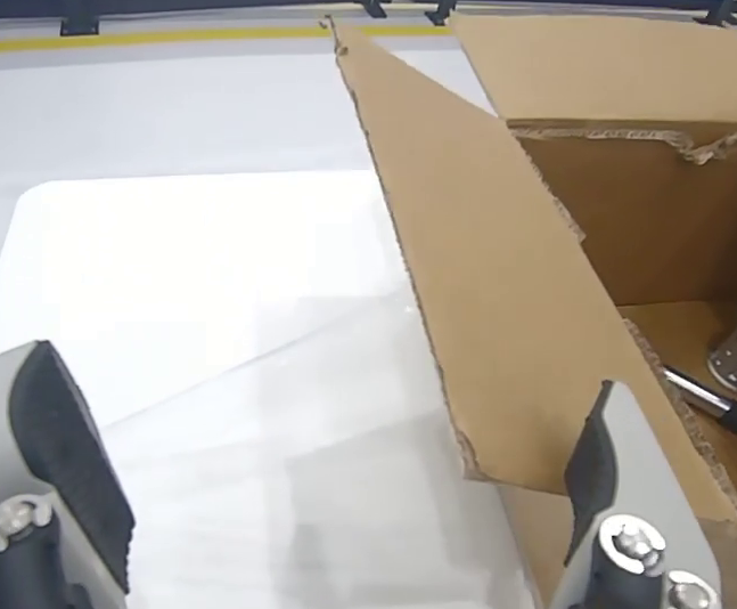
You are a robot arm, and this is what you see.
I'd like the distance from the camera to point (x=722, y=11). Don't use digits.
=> Two hundred seventy-six centimetres.
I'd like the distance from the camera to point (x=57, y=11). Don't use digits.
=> Two hundred one centimetres.
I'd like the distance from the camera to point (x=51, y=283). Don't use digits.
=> Forty-one centimetres.
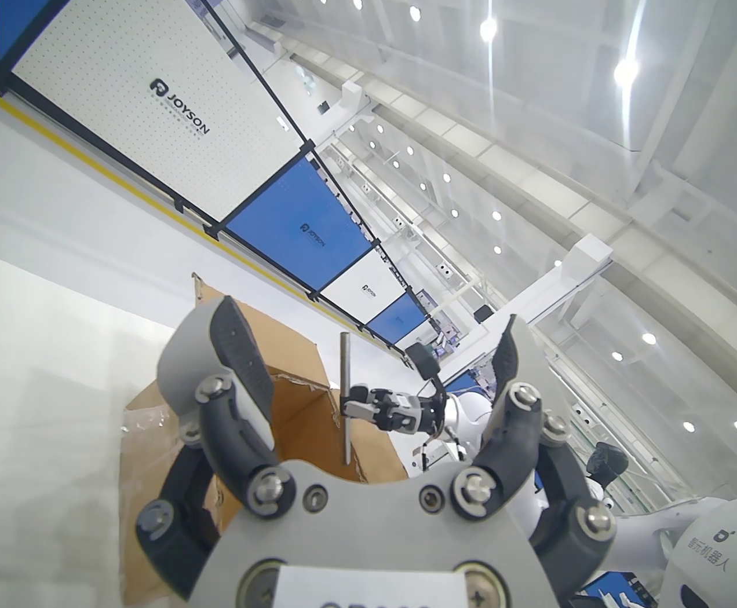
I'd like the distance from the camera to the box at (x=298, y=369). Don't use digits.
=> Fifty-four centimetres.
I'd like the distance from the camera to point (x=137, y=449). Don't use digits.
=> Thirty-three centimetres.
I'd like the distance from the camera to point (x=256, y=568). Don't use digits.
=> Five centimetres.
